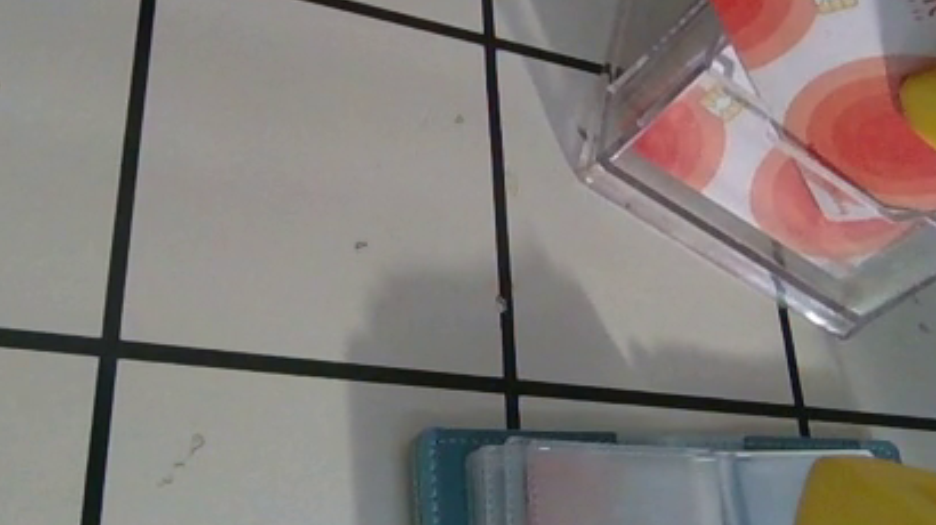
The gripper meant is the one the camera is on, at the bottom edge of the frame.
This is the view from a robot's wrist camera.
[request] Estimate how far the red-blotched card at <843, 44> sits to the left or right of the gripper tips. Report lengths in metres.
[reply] right 0.123m
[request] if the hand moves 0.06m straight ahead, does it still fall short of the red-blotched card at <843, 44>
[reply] yes
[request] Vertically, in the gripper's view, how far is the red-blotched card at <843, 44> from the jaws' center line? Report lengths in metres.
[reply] up 0.002m
